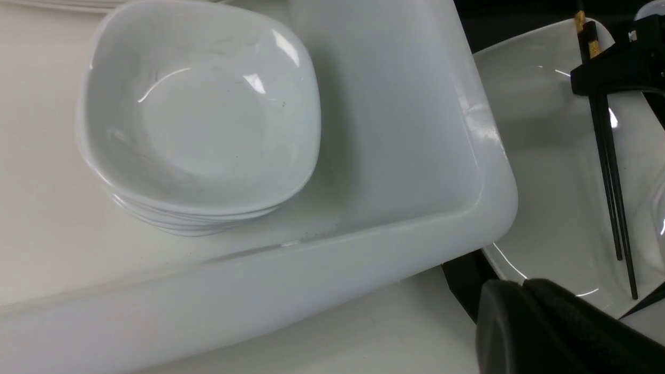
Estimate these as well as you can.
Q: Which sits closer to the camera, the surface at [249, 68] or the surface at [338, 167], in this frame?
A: the surface at [249, 68]
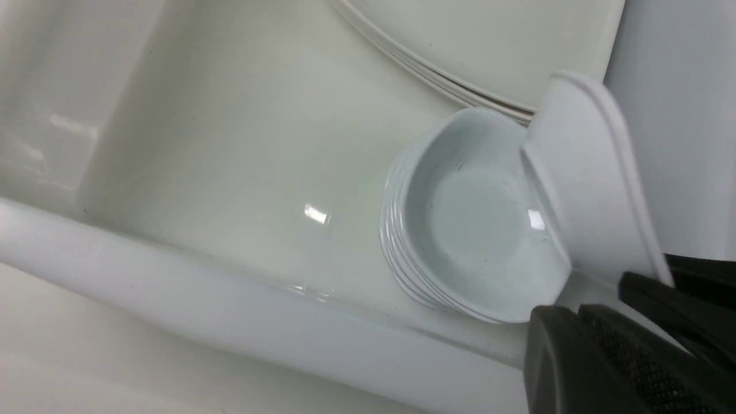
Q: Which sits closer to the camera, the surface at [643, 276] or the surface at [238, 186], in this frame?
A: the surface at [643, 276]
